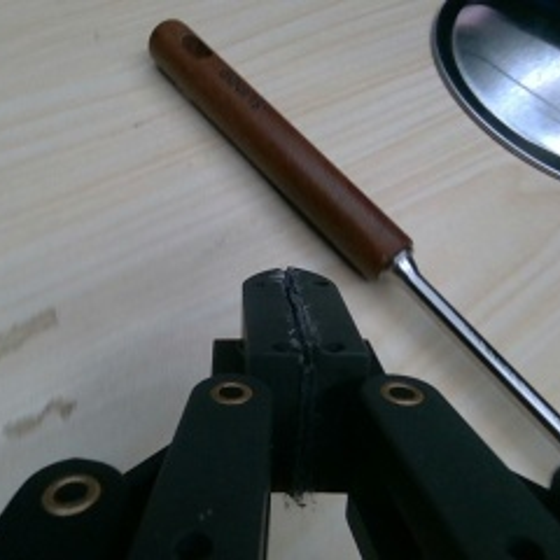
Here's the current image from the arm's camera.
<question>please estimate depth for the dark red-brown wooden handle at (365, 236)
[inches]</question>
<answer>6.1 inches</answer>
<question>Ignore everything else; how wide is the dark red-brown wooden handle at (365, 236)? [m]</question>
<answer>0.017 meters</answer>
